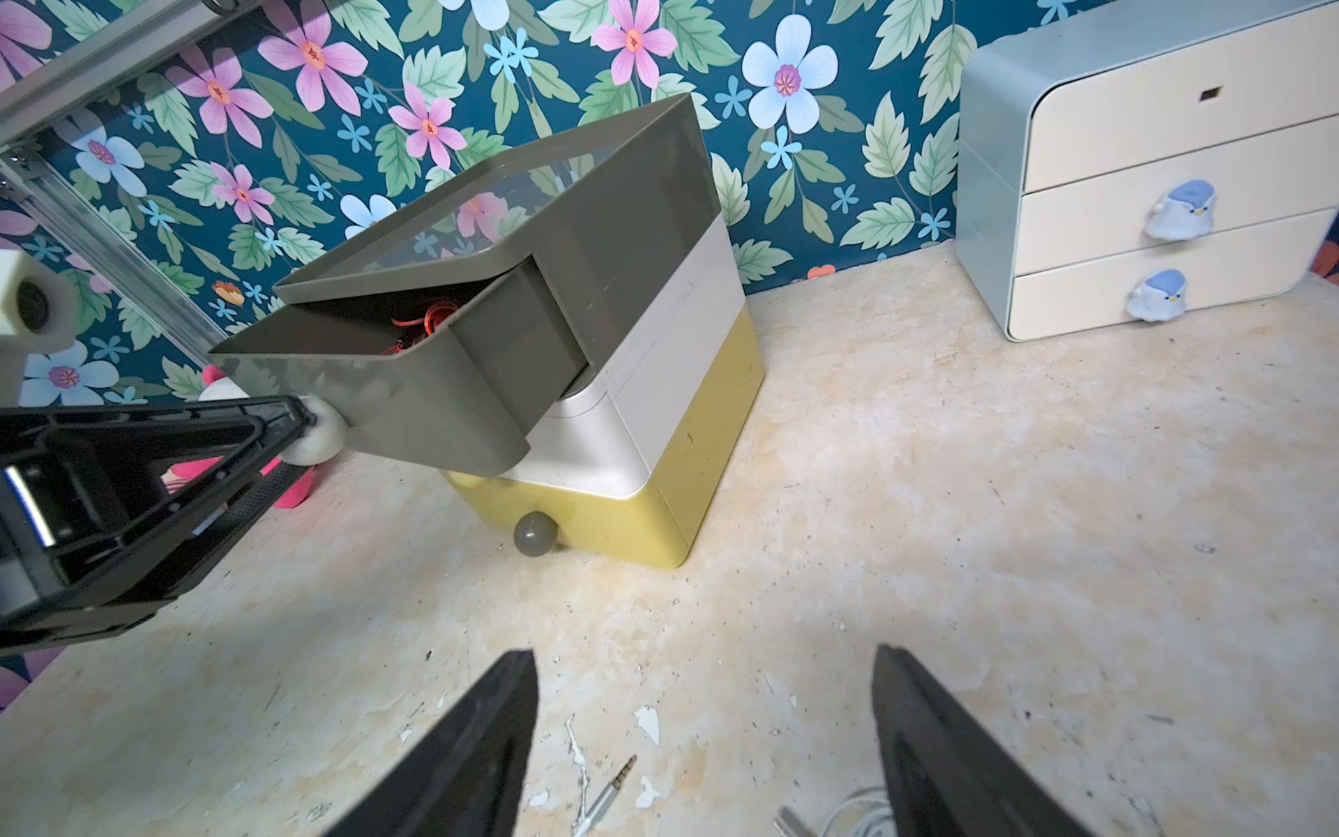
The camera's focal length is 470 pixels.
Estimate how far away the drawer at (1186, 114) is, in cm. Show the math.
Actual span ≈ 5.6 cm
Opposite edges: (1170, 52), (1195, 149)
Apparent span = sqrt((1195 - 1170)^2 + (149 - 52)^2) = 100 px
Depth = focal length * actual span / apparent span = 470 * 5.6 / 100 = 26.3 cm
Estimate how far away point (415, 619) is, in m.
0.35
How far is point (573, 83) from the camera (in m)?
0.46
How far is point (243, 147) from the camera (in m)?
0.53
